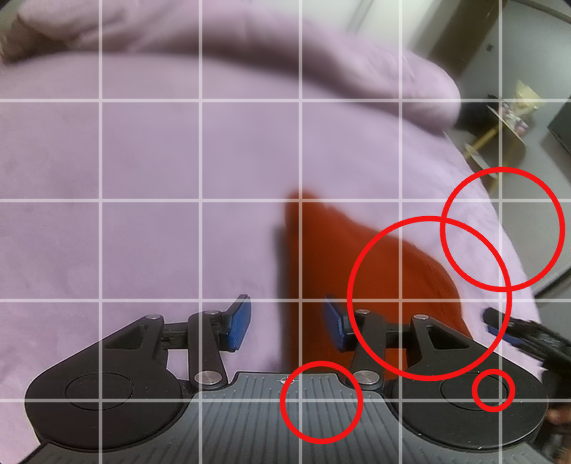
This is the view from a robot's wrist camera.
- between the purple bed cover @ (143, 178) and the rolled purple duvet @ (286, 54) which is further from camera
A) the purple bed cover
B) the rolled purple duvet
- B
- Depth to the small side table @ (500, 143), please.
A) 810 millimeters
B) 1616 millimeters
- B
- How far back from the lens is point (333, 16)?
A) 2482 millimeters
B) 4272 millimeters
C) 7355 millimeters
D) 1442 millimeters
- D
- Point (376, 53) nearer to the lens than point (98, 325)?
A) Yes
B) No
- B
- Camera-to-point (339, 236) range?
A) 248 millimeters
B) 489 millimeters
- A
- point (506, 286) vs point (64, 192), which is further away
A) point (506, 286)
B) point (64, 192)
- A
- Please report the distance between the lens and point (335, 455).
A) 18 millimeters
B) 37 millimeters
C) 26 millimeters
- B
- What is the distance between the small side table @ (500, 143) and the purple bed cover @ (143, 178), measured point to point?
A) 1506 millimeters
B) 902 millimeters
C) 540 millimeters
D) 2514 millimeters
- D
